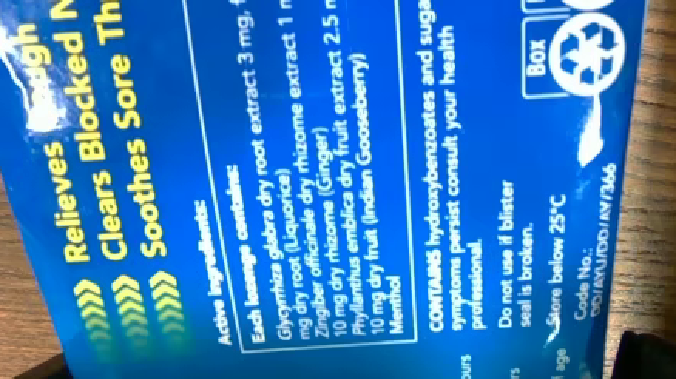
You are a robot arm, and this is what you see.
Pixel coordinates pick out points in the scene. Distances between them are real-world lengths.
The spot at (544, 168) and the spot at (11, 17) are 7 centimetres apart.
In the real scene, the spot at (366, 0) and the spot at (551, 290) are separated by 4 centimetres, point to point.
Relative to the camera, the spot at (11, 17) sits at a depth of 6 centimetres.
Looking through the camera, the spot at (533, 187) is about 6 centimetres away.
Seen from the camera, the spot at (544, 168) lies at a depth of 6 centimetres.
